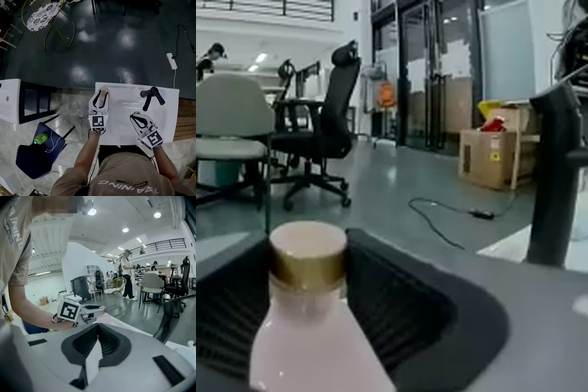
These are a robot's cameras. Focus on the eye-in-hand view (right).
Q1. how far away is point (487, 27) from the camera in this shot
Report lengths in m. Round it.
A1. around 3.17 m

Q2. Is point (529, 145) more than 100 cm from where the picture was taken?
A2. yes

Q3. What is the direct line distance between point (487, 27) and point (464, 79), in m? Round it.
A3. around 0.77 m

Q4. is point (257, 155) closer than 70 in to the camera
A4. yes

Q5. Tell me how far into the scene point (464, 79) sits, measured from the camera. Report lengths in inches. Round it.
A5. around 143 in

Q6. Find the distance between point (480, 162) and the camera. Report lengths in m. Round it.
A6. around 2.50 m

